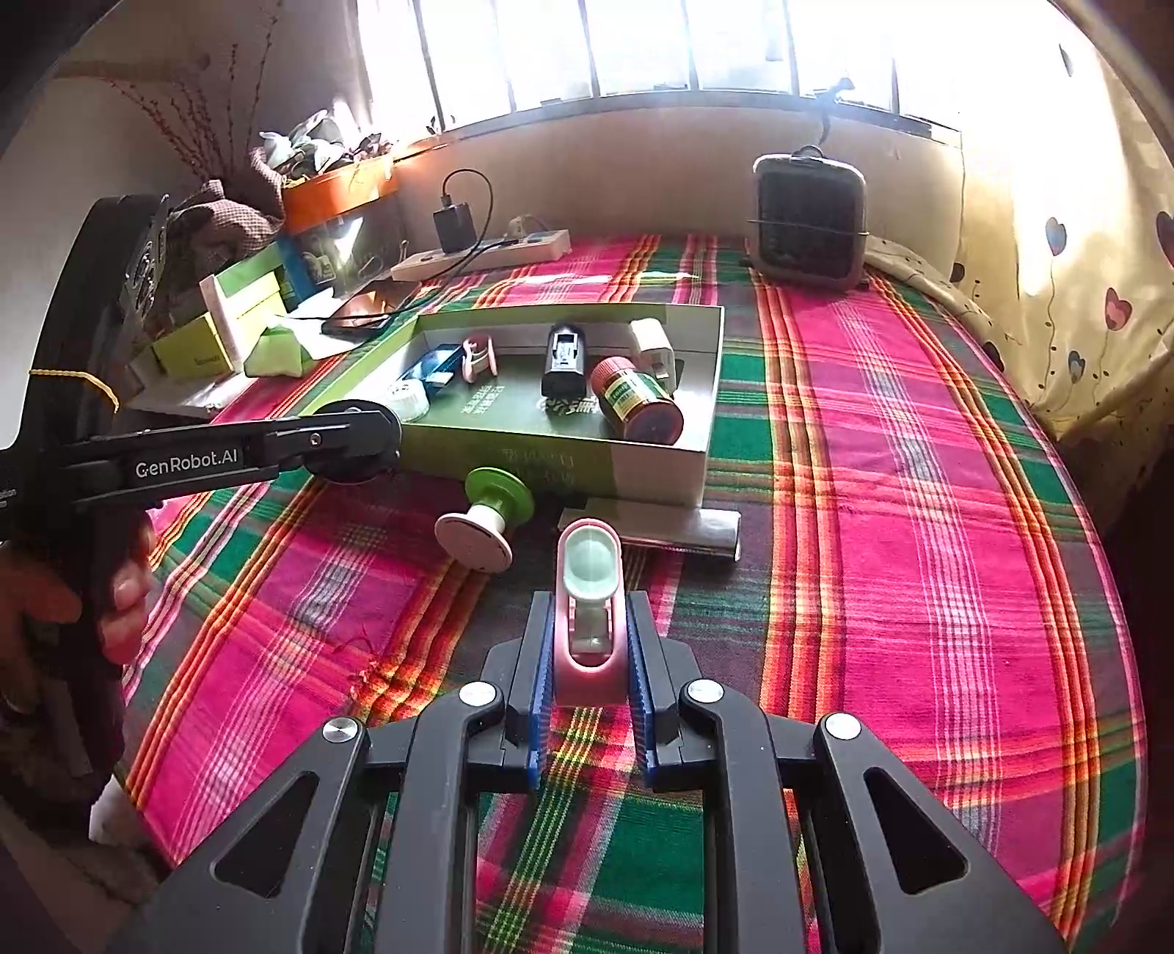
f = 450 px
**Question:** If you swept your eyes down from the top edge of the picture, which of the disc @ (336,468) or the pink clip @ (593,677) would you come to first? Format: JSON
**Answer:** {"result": "the disc"}

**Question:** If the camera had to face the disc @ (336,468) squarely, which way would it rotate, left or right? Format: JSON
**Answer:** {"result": "left"}

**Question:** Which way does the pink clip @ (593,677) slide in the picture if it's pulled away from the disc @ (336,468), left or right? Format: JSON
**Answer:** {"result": "right"}

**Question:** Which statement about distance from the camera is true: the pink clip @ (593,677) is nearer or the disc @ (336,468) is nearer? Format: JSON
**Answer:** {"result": "the pink clip is nearer"}

